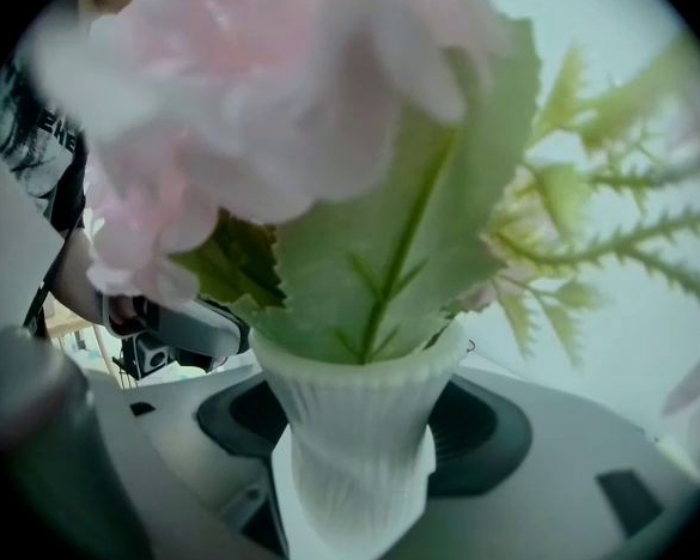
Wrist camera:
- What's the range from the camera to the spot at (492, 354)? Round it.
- approx. 15 inches
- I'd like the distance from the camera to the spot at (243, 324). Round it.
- approx. 4 inches
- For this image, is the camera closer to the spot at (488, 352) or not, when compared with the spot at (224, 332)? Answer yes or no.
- no
